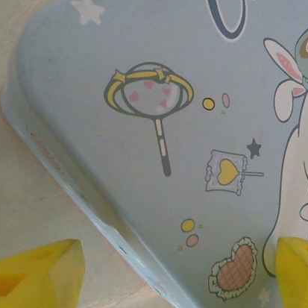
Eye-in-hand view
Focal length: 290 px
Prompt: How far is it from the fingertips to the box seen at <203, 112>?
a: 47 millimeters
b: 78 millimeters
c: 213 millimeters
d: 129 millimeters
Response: a

